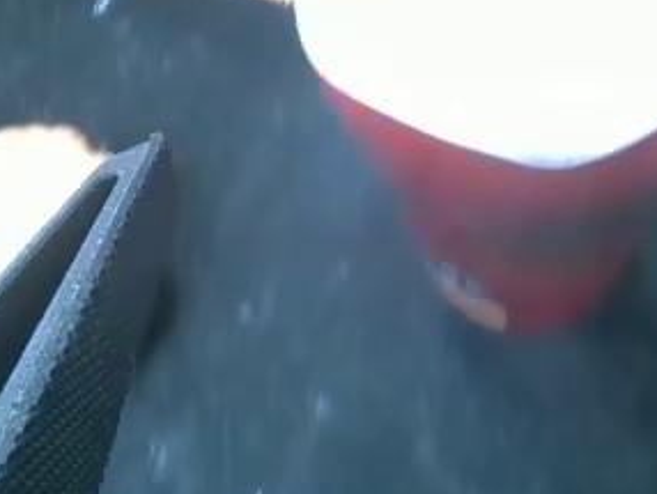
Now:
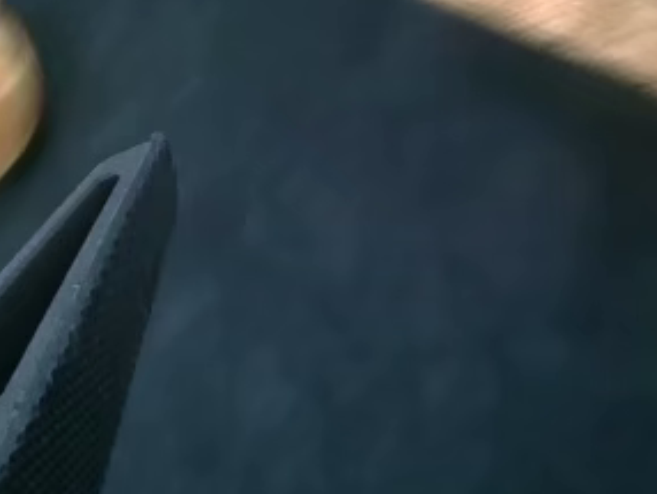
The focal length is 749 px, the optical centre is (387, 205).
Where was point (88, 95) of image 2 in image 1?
[220, 267]
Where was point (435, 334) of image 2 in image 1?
out of view
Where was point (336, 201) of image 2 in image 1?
[531, 424]
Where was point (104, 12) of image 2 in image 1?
[239, 165]
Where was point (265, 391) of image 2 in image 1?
out of view
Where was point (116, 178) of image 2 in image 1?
on the gripper
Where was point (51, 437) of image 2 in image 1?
on the gripper
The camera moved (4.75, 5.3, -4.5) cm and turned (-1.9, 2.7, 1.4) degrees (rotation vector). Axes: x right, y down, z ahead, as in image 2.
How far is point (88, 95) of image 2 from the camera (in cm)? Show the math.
In image 1: (220, 267)
Lens distortion: small
With the camera's turn undone = (220, 267) rotated by (1.9, -2.7, -1.4) degrees = (184, 247)
Disparity in y = 247 - 95 = 152 px
Pixels from centre = 247 - 205 = 42 px
Depth = (focal length × move down - pixels from centre × move ahead) / disparity = (749 × 5.3 - 42 × (-4.5)) / 152 = (3969.7 - (-189)) / 152 = 4158.7 / 152 = 27.4 cm
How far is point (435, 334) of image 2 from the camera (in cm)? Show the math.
In image 1: out of view, so can't triangulate
Estimated depth ≈ 23.6 cm
